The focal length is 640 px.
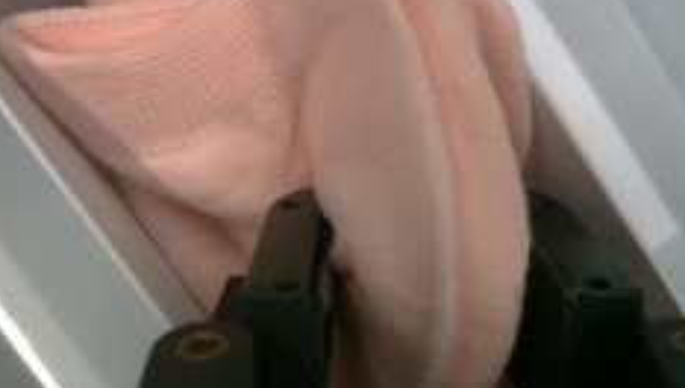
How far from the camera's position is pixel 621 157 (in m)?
0.144

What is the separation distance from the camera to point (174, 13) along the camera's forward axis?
0.094 m

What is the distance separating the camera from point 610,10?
0.145m

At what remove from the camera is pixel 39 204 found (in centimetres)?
12.3

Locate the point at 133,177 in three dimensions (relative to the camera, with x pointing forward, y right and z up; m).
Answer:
(0.104, -0.033, 0.003)

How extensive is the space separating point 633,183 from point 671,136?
15mm

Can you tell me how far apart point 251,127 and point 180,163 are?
0.012 metres

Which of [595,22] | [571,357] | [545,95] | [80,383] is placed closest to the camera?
[571,357]

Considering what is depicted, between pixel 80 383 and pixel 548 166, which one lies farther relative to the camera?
pixel 80 383

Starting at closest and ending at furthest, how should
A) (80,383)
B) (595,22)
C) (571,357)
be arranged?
(571,357)
(80,383)
(595,22)

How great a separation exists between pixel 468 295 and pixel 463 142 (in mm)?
16

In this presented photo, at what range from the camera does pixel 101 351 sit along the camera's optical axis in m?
0.124

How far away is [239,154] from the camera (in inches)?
3.96

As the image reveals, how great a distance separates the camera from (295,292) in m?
0.067

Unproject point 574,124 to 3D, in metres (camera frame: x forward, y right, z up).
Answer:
(0.143, 0.052, 0.016)

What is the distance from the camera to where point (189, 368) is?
0.196ft

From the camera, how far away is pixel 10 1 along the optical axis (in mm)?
95

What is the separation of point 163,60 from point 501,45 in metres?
0.048

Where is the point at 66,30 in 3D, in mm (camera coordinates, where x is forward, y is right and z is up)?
(91, -39, 23)

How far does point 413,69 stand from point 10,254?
0.093 meters

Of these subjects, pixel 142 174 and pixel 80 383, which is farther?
pixel 80 383

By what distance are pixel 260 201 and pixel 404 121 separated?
43 mm

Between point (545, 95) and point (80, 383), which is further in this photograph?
point (80, 383)
